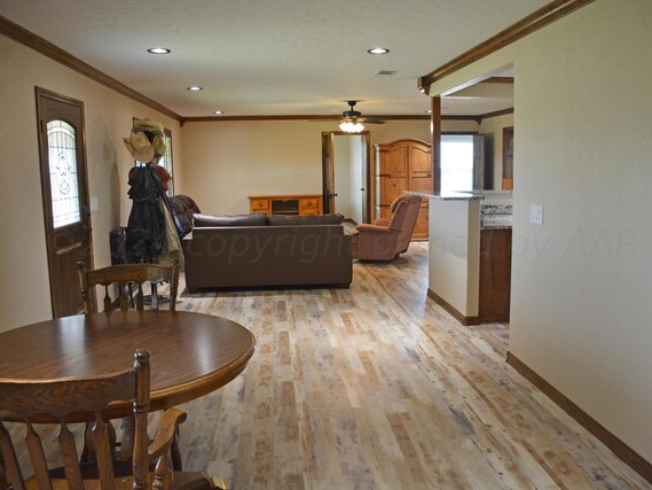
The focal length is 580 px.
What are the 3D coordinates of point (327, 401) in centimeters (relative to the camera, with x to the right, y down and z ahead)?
(1, 90, 338)

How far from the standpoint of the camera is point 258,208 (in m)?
10.3

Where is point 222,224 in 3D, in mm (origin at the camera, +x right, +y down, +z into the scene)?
(-1105, -221, 6289)

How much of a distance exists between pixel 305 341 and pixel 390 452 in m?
1.87

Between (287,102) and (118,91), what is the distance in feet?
8.44

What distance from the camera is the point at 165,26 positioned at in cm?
369

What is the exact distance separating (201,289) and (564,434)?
4379 millimetres

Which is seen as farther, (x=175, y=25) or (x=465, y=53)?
(x=465, y=53)

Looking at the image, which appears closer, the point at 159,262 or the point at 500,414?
the point at 500,414

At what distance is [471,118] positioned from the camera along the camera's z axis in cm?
1052

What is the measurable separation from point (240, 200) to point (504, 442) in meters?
8.08

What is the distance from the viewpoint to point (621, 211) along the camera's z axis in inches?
103

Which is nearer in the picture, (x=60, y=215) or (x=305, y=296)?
(x=60, y=215)

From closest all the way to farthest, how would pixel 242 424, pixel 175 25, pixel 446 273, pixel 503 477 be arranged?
pixel 503 477 → pixel 242 424 → pixel 175 25 → pixel 446 273

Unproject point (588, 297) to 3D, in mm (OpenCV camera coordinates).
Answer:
(1333, 268, 2930)

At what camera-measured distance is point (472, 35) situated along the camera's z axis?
3.95 m

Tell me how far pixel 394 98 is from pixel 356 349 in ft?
14.5

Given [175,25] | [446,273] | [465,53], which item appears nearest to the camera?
[175,25]

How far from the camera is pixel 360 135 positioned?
11010 mm

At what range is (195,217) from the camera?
21.0 feet

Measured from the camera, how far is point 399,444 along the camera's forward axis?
2.83 meters

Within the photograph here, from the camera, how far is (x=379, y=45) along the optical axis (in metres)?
4.31

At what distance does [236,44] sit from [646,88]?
2795mm
